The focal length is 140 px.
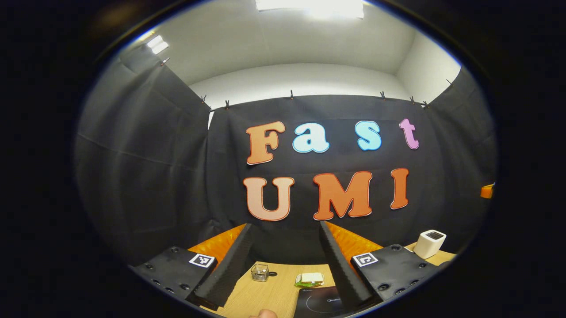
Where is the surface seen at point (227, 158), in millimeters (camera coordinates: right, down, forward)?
(-396, -16, 962)

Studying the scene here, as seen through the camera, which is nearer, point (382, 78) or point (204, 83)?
point (382, 78)

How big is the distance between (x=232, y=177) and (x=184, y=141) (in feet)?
1.393

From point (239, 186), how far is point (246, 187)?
5.1 cm

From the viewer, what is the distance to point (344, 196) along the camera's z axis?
731 mm

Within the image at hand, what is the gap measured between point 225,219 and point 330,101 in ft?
4.059

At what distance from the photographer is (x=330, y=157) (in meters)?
0.824

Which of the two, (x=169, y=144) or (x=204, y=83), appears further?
(x=204, y=83)

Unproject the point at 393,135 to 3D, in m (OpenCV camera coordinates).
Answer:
(0.795, -0.199, 0.771)

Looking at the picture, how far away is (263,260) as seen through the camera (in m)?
0.707

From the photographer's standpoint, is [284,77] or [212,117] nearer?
[212,117]

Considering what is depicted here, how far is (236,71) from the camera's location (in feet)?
6.274

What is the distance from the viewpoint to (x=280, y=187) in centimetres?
82.8

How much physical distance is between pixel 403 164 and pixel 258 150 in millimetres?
1009

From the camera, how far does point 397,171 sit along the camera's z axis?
696mm

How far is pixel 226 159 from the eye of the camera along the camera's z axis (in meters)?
0.958

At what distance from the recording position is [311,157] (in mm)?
851

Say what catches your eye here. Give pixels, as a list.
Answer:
- pale wood-grain bench (274, 293)
- boxy white toaster (429, 244)
- small clear glass jar (260, 272)
- glossy black induction cooktop (319, 302)
- sandwich (310, 279)
